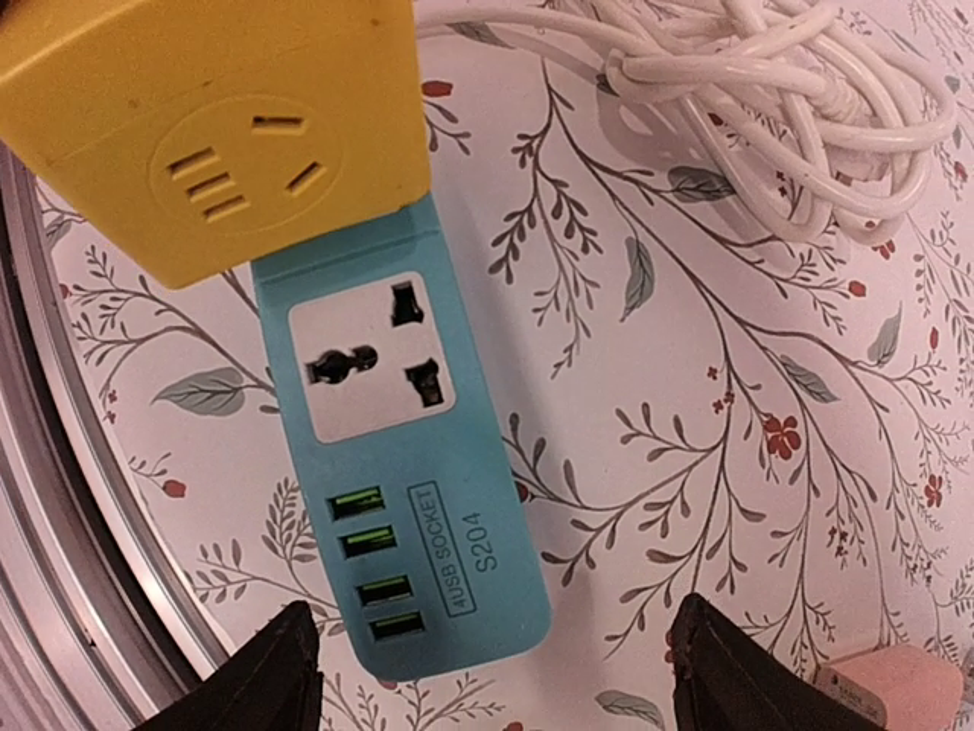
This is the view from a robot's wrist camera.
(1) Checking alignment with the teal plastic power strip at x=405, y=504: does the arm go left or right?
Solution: Left.
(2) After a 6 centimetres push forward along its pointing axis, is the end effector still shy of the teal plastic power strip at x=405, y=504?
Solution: no
